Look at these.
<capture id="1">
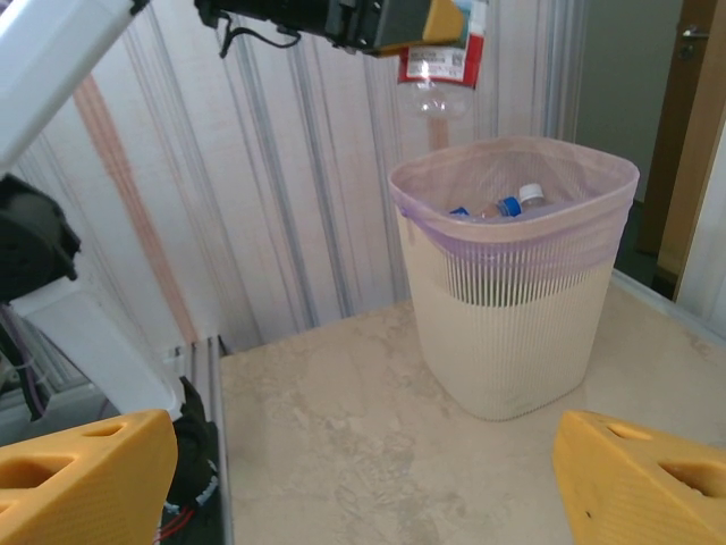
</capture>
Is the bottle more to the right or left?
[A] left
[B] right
[B] right
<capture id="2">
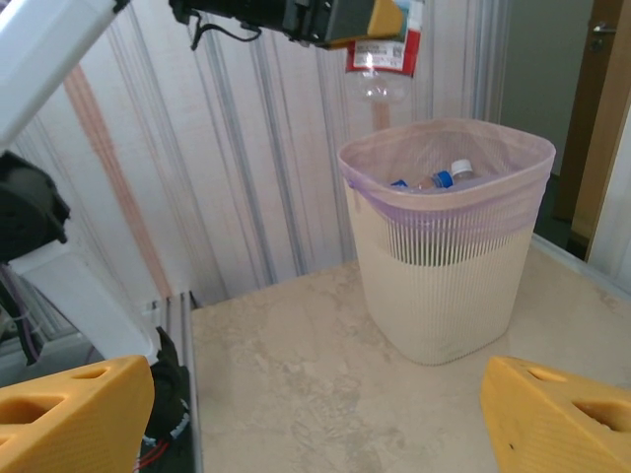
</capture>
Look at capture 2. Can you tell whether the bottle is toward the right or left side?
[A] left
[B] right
[B] right
